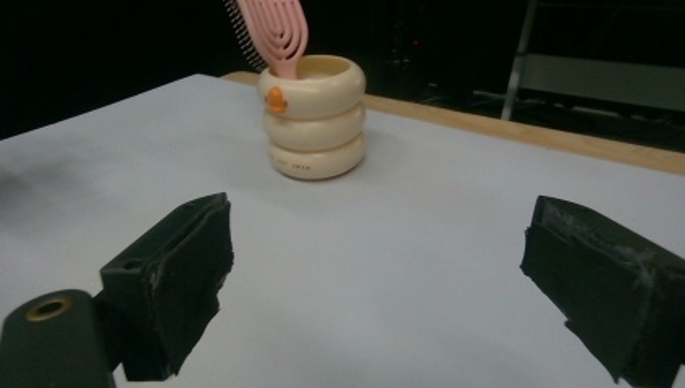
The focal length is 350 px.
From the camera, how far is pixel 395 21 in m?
1.714

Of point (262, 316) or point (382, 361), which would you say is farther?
point (262, 316)

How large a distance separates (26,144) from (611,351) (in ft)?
1.974

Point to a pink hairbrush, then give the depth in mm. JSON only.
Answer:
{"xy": [273, 31], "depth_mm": 288}

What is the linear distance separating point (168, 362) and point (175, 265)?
0.018m

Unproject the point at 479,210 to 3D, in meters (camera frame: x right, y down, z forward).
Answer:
(0.117, 0.015, 0.299)

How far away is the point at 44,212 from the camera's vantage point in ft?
1.069

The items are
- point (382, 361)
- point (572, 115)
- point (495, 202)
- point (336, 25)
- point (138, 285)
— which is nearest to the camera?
point (138, 285)

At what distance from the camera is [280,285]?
0.804ft

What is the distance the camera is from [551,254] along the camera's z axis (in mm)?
83

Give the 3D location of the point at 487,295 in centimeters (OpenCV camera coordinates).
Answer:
(9.6, 6.7, 23.0)

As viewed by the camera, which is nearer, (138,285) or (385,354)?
(138,285)

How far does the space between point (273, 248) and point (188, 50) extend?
2.765ft

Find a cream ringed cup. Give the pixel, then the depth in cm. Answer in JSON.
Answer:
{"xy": [317, 120], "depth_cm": 30.8}

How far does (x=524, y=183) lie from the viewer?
0.329 metres

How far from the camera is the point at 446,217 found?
295 millimetres

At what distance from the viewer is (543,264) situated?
0.280ft

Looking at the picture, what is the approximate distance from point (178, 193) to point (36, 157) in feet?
0.728

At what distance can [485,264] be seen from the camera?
251mm
